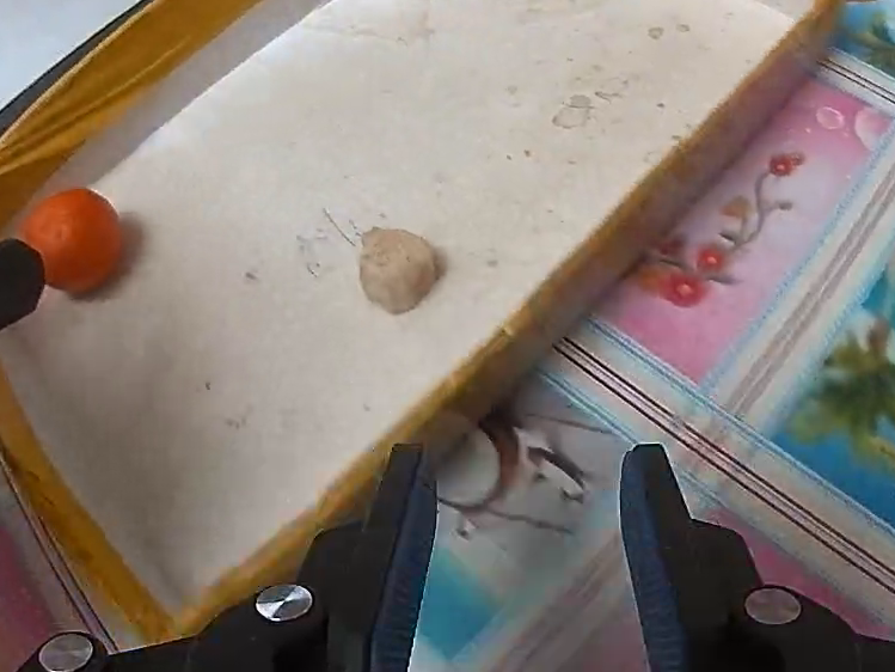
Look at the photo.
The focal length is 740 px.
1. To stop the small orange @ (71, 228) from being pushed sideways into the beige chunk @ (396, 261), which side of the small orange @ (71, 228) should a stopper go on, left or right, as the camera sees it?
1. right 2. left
1
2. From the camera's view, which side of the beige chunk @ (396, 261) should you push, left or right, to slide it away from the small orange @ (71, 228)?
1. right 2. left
2
